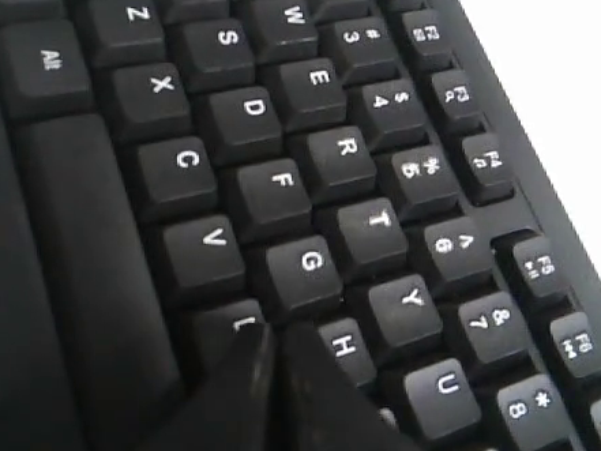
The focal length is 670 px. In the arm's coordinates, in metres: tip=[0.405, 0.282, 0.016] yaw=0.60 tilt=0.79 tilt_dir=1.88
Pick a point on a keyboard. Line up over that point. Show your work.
Keyboard: at (186, 131)
Spot straight below the gripper: (261, 414)
Offset right in the picture ≈ -0.018 m
Offset up in the picture ≈ 0.059 m
Picture right, in the arm's axes = (cos(yaw), sin(yaw)) = (cos(0.60), sin(0.60)) = (0.825, 0.565)
Picture up, in the arm's axes = (-sin(yaw), cos(yaw)) = (-0.565, 0.825)
Move = offset right * picture right + offset up * picture up = -0.018 * (0.825, 0.565) + 0.059 * (-0.565, 0.825) = (-0.048, 0.039) m
Goal = tip + move = (0.405, 0.282) + (-0.048, 0.039) = (0.357, 0.321) m
Length of the move = sqrt((-0.048)^2 + 0.039^2) = 0.062 m
Already lined up (within 0.02 m)? 0.062 >= 0.02, so no
